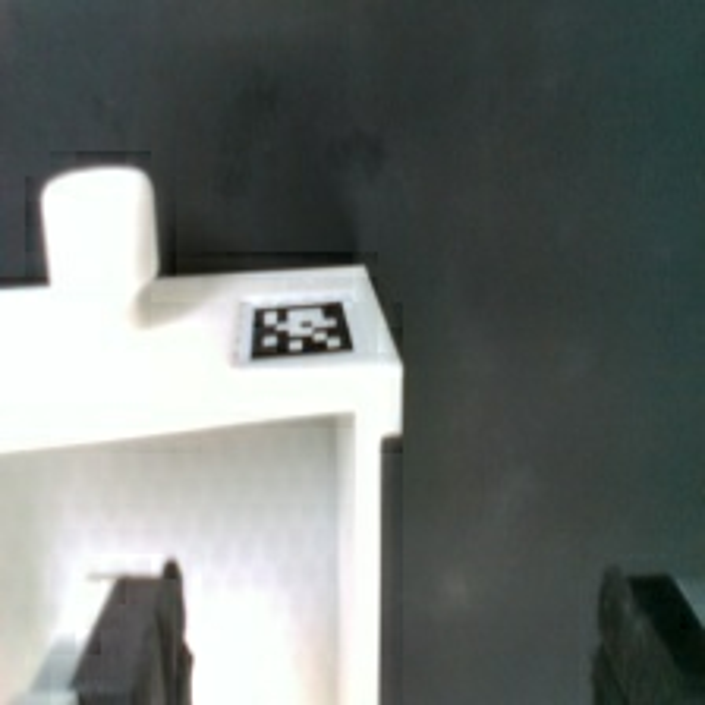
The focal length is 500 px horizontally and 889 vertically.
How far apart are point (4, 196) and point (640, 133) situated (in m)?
0.164

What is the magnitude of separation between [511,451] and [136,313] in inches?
4.21

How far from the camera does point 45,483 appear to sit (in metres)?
0.130

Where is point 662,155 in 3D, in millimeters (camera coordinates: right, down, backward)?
(86, -30, -140)

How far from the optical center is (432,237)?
0.443 feet

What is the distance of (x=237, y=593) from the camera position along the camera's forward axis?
0.476 ft

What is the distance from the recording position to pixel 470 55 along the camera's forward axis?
12.7 centimetres

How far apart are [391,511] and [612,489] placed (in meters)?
0.072

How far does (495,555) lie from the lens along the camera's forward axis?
0.158m

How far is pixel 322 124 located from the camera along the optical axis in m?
0.125

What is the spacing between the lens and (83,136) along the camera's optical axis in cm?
11.8

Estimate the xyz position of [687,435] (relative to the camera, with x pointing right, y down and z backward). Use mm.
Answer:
(106, 16, -160)

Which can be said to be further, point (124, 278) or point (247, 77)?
point (247, 77)

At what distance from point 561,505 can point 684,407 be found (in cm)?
4.2

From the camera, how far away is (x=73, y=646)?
66mm

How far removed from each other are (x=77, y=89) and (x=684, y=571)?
0.201 m

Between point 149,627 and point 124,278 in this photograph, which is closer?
point 149,627

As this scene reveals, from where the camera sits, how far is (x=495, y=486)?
15.3 cm

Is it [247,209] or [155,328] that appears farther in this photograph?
[247,209]

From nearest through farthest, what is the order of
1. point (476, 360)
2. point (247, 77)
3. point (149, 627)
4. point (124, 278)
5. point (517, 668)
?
point (149, 627)
point (124, 278)
point (247, 77)
point (476, 360)
point (517, 668)

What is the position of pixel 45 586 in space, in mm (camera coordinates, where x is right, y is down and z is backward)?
(-85, 37, -135)

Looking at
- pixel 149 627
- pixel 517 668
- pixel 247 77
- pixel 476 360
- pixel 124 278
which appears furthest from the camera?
pixel 517 668
